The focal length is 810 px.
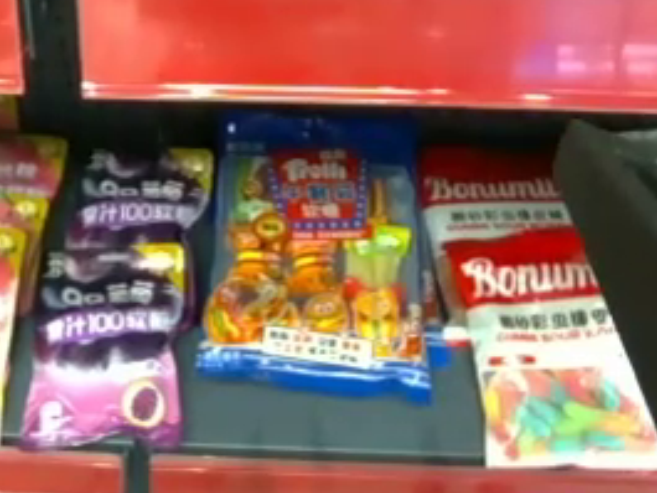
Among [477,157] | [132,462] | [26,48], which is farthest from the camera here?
[477,157]

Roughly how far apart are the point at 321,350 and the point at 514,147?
27.1 centimetres

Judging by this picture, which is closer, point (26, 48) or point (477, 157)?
point (26, 48)

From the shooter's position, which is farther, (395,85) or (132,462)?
(132,462)

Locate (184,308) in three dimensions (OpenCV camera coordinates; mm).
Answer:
(-106, 46, 589)

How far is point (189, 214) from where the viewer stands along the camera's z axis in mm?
625

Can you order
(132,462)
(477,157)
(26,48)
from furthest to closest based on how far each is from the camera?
1. (477,157)
2. (132,462)
3. (26,48)

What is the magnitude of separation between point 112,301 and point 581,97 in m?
0.41

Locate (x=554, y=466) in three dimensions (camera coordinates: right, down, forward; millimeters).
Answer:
(144, 145, 583)

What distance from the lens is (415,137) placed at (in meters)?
0.69

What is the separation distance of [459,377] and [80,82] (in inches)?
16.73

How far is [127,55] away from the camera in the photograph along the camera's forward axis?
224 mm

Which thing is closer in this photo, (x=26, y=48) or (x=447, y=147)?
(x=26, y=48)

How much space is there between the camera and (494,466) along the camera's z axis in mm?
578

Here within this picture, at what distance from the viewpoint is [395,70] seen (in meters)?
0.24

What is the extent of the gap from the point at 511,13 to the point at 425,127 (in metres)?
0.49

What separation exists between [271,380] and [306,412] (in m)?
0.03

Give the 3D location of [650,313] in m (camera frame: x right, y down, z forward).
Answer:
(0.039, 0.008, 0.111)

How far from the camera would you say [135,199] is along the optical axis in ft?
2.06

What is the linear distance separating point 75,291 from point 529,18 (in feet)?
1.43

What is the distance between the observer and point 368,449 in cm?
56.5

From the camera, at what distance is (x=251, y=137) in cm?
65.2

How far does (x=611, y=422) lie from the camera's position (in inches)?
23.36
